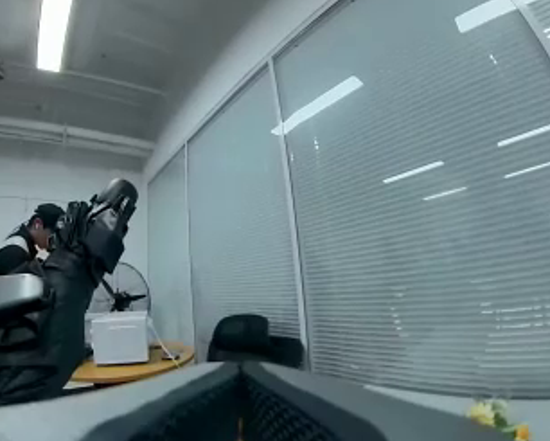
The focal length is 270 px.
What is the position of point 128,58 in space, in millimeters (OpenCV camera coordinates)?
(-1646, -1910, 2605)

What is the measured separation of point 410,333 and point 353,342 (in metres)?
0.237

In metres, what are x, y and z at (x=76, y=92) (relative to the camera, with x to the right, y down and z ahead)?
(-2.333, -1.574, 2.572)

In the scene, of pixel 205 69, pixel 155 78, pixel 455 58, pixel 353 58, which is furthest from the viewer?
pixel 155 78

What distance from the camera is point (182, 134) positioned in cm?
235.8

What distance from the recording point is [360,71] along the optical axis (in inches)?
42.38

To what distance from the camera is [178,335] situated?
6.923 feet

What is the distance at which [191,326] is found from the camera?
6.387ft

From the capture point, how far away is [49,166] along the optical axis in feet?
7.947

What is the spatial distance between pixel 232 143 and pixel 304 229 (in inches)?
33.71

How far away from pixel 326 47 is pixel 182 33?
2.084 m

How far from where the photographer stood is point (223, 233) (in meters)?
1.719

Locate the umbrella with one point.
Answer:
[69,306]

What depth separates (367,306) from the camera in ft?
3.207

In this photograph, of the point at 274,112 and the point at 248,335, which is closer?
the point at 248,335

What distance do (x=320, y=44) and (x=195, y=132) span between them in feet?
4.238

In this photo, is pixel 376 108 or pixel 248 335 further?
pixel 248 335

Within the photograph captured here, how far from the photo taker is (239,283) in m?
1.550
